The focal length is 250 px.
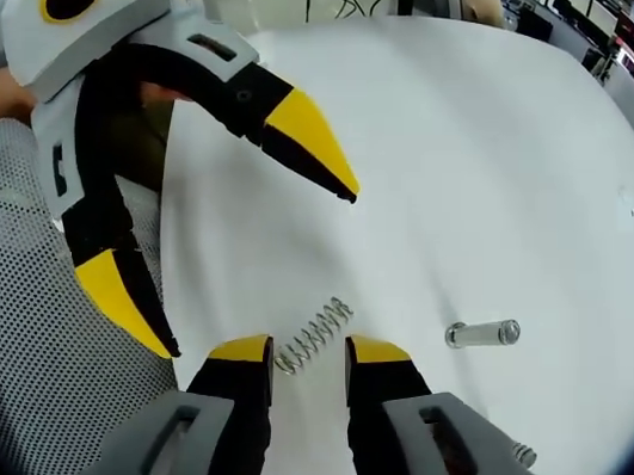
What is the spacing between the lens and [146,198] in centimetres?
18.0

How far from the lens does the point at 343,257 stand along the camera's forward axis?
0.158 metres

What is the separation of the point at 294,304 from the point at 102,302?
0.107 meters

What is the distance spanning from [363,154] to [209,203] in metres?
0.126

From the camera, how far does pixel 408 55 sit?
0.820ft

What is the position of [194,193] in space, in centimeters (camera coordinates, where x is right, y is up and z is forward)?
(-10.0, 3.5, 18.7)

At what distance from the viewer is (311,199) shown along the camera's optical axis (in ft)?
0.576

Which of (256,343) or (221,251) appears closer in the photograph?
(256,343)

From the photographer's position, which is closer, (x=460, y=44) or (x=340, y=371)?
(x=340, y=371)

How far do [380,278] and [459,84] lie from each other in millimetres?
254

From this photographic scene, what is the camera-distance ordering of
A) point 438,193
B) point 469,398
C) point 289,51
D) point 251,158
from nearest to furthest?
point 469,398
point 438,193
point 251,158
point 289,51

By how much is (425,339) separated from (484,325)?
0.137 ft

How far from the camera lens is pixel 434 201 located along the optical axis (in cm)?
16.8

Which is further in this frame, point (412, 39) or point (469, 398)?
point (412, 39)

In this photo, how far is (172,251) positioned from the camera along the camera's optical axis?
0.553 ft

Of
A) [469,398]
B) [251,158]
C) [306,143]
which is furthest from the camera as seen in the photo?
[251,158]

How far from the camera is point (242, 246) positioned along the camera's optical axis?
0.166 m

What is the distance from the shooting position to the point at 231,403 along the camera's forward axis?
0.058 m

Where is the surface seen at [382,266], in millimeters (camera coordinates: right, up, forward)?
(41, -18, 154)

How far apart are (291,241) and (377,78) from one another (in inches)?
8.02

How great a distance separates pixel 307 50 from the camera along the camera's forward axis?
0.863 ft

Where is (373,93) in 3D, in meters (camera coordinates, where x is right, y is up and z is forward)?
(0.058, 0.141, 0.218)
